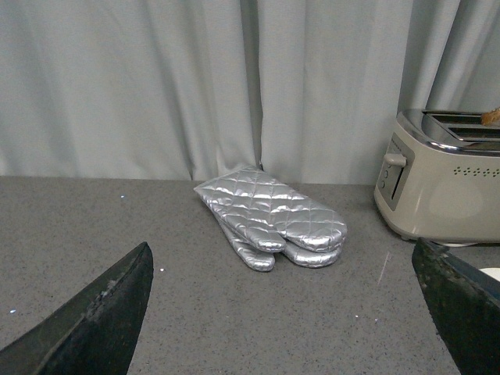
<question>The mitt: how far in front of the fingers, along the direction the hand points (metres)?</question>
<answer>0.368 m</answer>
